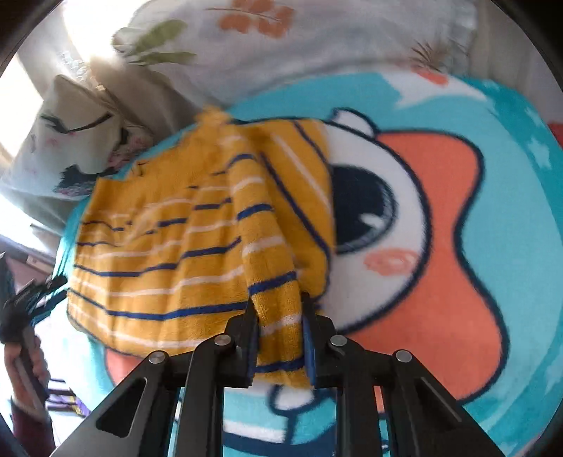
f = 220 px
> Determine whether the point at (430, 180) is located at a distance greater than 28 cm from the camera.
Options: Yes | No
No
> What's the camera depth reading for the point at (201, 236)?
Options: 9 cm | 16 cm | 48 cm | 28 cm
16 cm
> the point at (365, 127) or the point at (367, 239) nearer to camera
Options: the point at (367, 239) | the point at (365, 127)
the point at (367, 239)
